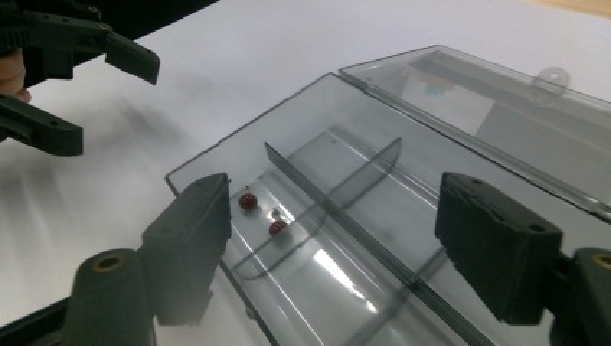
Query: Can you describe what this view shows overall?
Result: An open, see-through plastic box with dividers sits on a white surface, with a couple of small dark red round items in one of its sections. Dark gripper jaws reach in from the bottom of the view, and another dark gripper is visible at the upper left.
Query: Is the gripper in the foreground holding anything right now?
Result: No, nothing is held between its dark jaws.
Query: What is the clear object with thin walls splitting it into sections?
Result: A clear plastic compartment box
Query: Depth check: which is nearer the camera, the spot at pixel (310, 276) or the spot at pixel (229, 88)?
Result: the spot at pixel (310, 276)
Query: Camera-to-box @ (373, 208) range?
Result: 0.185 metres
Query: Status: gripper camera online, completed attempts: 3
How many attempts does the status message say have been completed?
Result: The status message says 3 attempts have been completed.
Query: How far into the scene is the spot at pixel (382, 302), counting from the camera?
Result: 0.151 metres
